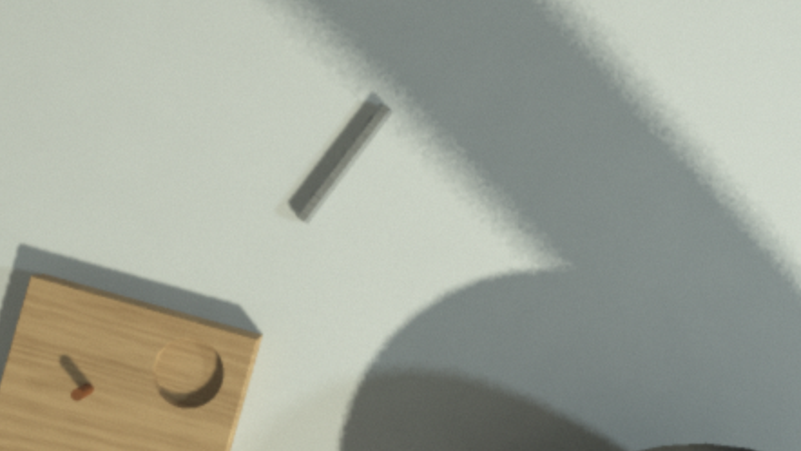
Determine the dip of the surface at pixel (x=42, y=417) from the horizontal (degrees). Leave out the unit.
0
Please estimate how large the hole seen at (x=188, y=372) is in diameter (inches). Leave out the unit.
1.0
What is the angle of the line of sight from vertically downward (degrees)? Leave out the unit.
3
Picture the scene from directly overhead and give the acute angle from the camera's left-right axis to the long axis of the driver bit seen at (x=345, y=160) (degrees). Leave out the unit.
53
